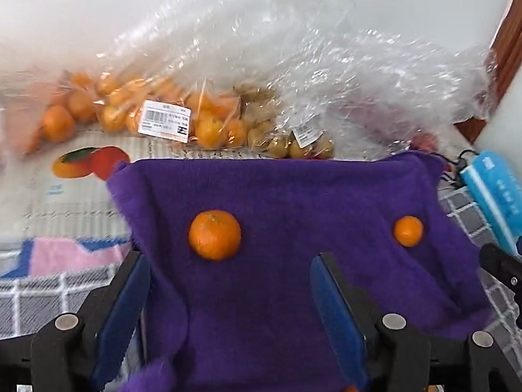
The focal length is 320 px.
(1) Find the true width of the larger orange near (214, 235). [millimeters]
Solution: 43mm
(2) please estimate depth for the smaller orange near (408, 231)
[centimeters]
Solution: 29.4cm
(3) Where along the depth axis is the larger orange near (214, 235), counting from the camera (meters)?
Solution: 0.246m
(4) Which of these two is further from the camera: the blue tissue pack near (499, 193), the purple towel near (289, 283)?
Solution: the blue tissue pack
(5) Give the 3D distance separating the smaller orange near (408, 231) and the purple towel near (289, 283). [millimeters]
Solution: 143mm
